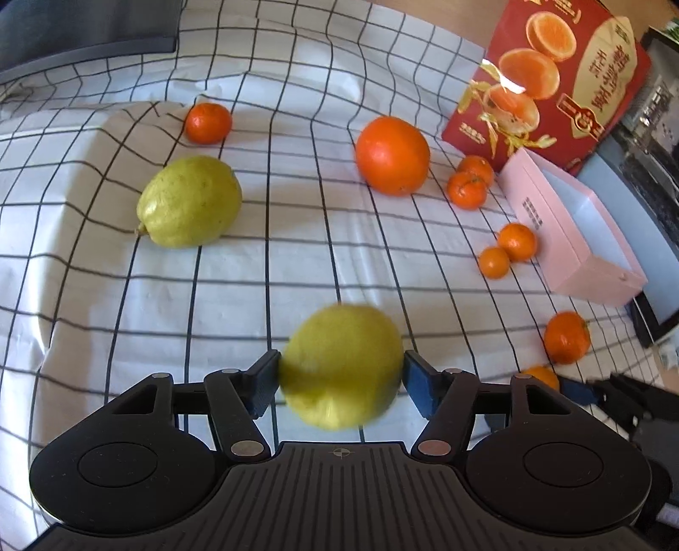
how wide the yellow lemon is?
51 millimeters

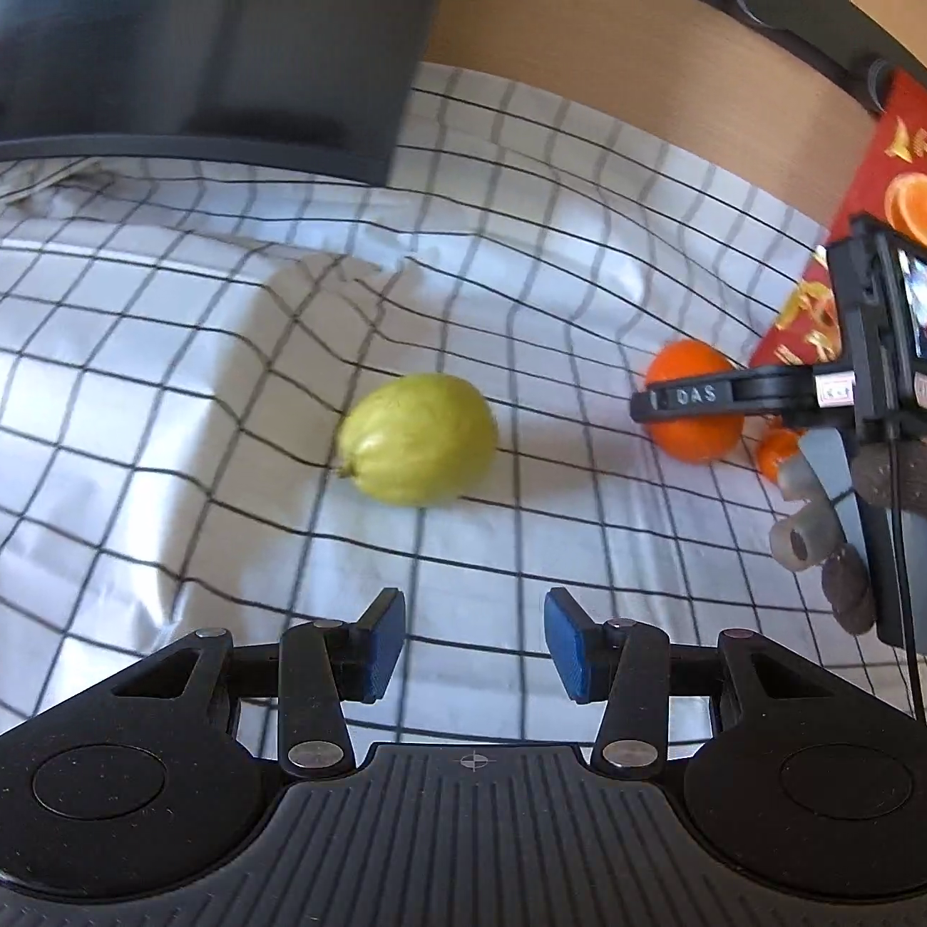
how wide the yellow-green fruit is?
70 millimeters

